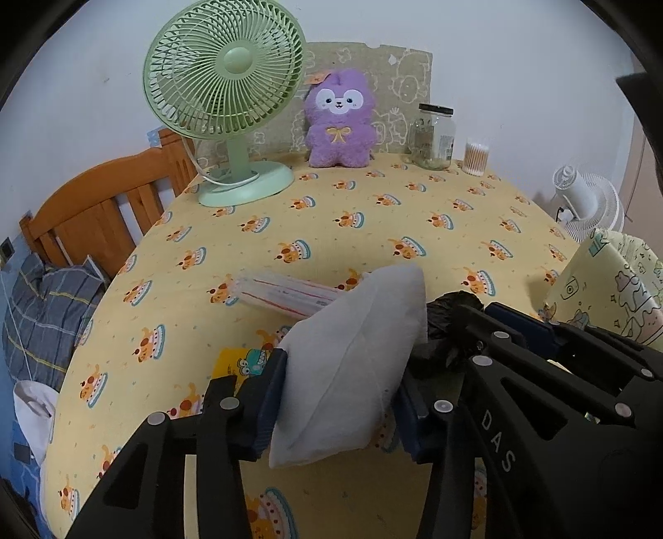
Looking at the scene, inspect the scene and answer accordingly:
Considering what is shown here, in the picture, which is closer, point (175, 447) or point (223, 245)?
point (175, 447)

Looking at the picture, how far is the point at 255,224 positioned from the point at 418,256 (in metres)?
0.198

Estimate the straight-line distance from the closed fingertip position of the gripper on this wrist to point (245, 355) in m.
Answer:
0.055

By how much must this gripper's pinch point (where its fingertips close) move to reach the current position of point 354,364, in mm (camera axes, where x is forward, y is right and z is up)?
(-43, 7, 8)

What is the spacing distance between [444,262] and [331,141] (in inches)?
12.89

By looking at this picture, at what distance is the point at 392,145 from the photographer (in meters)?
0.531

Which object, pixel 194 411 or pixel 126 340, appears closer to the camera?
pixel 194 411

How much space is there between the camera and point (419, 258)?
24.6 centimetres

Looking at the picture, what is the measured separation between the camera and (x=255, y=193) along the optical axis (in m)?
0.359

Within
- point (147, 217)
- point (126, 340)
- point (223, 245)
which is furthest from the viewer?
point (147, 217)

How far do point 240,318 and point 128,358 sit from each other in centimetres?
11.4

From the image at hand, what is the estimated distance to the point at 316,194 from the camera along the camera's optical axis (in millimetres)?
362

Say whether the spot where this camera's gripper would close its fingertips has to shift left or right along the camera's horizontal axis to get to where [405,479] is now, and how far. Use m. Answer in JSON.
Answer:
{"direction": "right", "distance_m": 0.039}

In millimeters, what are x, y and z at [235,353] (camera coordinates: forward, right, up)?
(144, -60, -39)

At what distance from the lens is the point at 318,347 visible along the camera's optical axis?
0.317ft

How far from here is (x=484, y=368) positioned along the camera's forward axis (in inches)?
2.58

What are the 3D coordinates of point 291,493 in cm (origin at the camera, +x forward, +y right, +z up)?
(10.5, -2.4, -11.1)

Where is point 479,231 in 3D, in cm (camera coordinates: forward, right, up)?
(28.6, 18.7, 7.5)

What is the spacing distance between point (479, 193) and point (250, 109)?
0.390 meters

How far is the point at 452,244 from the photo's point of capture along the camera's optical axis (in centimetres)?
26.5

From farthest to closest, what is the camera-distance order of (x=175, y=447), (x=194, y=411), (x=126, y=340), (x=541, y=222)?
(x=541, y=222)
(x=126, y=340)
(x=194, y=411)
(x=175, y=447)

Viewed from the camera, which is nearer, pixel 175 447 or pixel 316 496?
pixel 175 447

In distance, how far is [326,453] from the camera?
0.083 meters

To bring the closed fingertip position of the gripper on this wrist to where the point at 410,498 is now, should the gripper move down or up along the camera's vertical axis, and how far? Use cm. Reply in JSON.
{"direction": "down", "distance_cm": 7.9}

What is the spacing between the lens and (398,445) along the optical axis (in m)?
0.124

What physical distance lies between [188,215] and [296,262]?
0.761 feet

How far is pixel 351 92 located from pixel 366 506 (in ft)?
1.882
